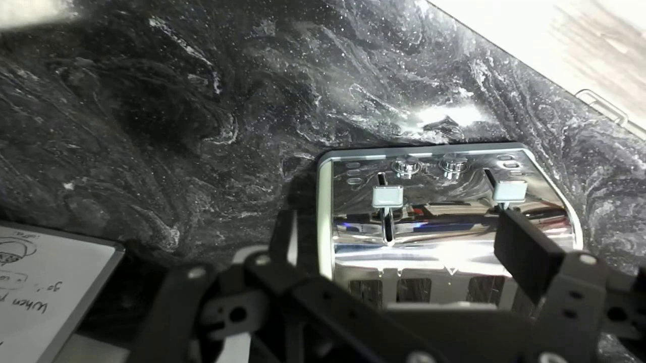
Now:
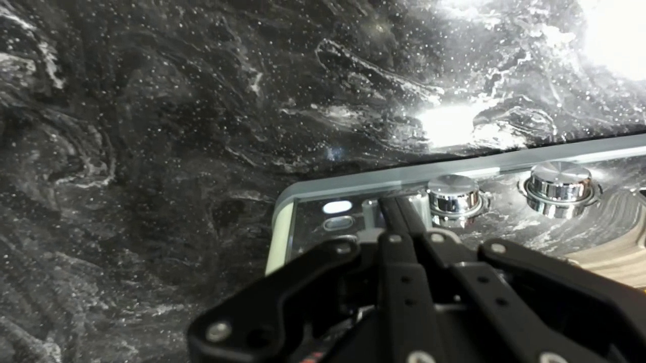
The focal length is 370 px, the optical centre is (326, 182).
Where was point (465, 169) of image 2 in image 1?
[416, 152]
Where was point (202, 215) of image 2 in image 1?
[277, 163]
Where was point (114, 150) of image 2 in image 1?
[238, 126]
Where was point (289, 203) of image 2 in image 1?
[329, 162]
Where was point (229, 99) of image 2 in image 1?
[303, 106]
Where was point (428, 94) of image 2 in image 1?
[402, 113]
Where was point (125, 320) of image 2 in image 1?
[221, 219]
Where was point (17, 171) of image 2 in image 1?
[184, 132]
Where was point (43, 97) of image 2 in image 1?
[208, 97]
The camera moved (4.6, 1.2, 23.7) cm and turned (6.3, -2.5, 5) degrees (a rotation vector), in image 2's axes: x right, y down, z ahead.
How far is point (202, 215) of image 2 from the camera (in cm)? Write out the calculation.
In image 1: (277, 163)
Lens distortion: small
Without the rotation = (277, 163) rotated by (-6.3, 2.5, -5) degrees = (294, 207)
Disparity in x = 294 - 202 = 92 px
Pixels from centre = 294 - 326 = -32 px
Depth = (focal length × move right - pixels from centre × move ahead) / disparity = (370 × 4.6 - (-32) × 23.7) / 92 = (1702 - (-758.4)) / 92 = 2460.4 / 92 = 26.7 cm
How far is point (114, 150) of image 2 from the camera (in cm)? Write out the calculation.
In image 1: (238, 126)
Lens distortion: small
Without the rotation = (238, 126) rotated by (-6.3, 2.5, -5) degrees = (253, 174)
Disparity in x = 253 - 114 = 139 px
Pixels from centre = 253 - 326 = -73 px
Depth = (focal length × move right - pixels from centre × move ahead) / disparity = (370 × 4.6 - (-73) × 23.7) / 139 = (1702 - (-1730.1)) / 139 = 3432.1 / 139 = 24.7 cm
